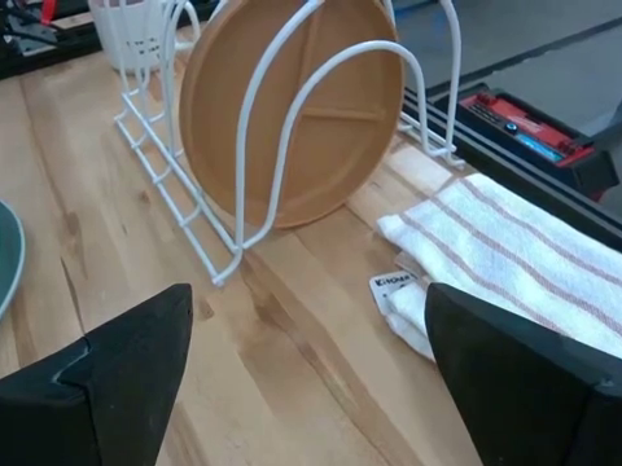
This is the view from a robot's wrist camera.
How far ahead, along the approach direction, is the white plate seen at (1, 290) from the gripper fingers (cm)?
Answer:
Around 17.6cm to go.
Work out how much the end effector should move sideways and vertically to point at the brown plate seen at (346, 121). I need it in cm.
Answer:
3.9cm right and 1.9cm up.
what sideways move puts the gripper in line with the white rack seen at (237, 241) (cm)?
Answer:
About 4.4cm left.
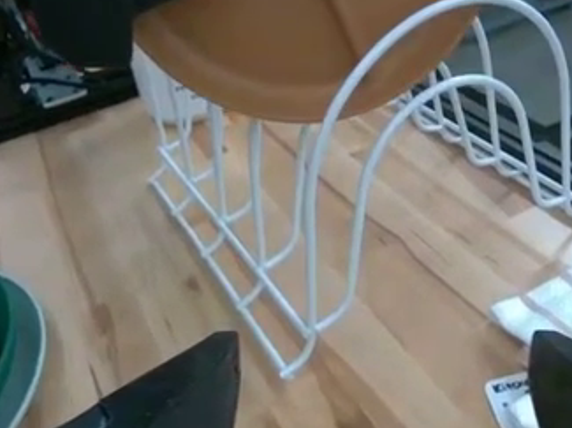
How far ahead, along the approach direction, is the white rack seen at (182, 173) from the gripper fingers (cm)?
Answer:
Around 40.5cm to go.
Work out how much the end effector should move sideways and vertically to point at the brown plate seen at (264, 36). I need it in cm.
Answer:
5.3cm left and 5.9cm up.
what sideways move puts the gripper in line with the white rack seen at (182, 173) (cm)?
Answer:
About 15.9cm left.
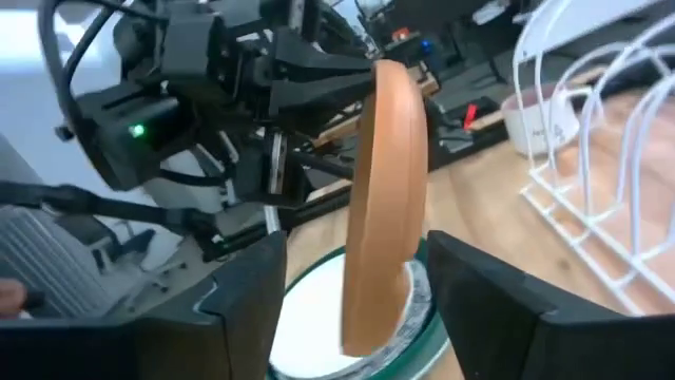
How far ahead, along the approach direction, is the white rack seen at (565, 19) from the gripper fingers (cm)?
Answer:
Around 33.2cm to go.
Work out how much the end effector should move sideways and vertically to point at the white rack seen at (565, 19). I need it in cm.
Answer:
24.9cm right and 9.8cm up.
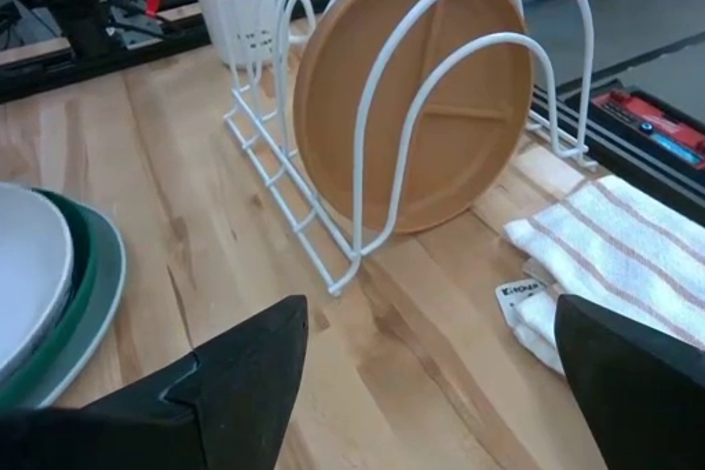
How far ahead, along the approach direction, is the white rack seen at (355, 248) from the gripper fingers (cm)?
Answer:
Around 18.6cm to go.
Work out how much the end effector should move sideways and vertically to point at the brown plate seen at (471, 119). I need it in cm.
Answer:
3.8cm right and 2.1cm up.
